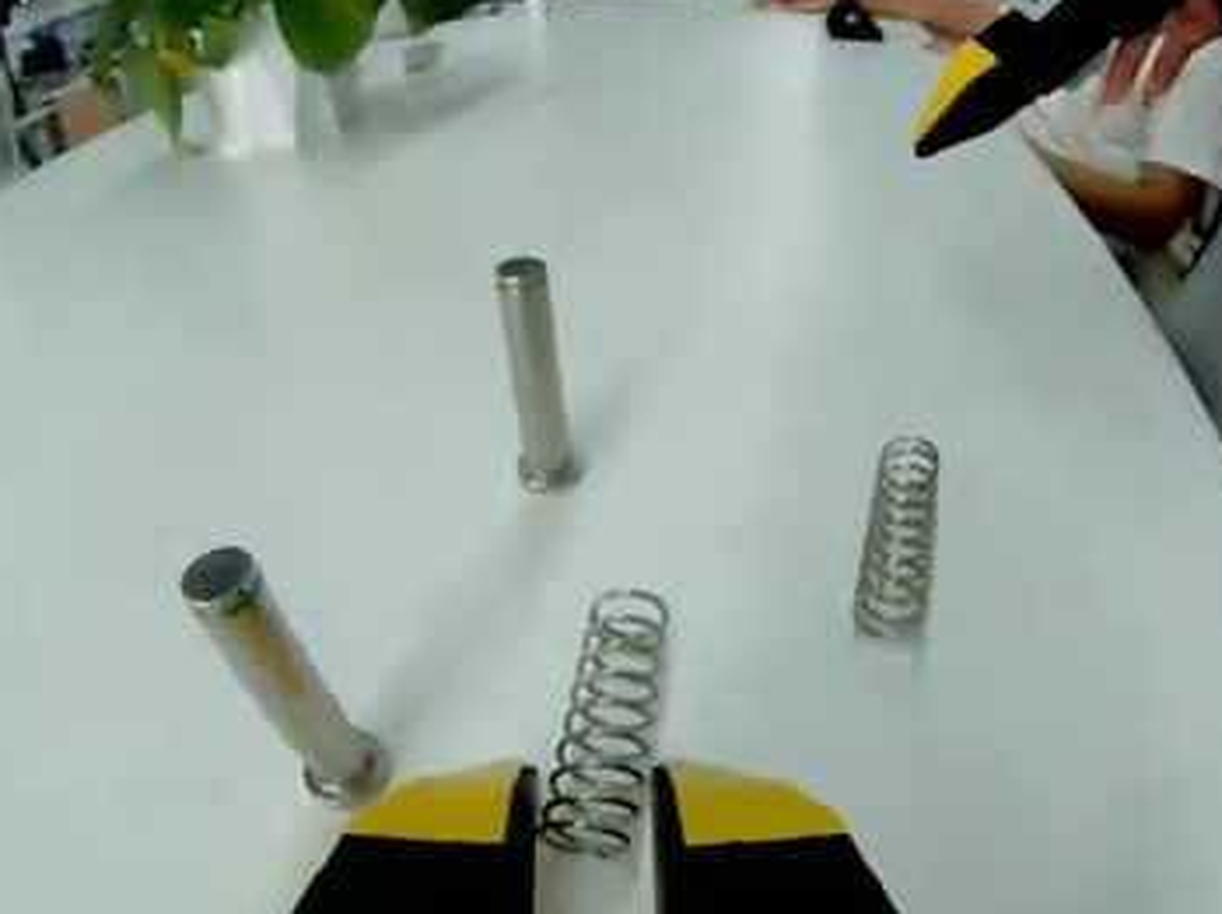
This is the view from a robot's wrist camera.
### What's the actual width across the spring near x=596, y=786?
The spring near x=596, y=786: about 0.017 m.

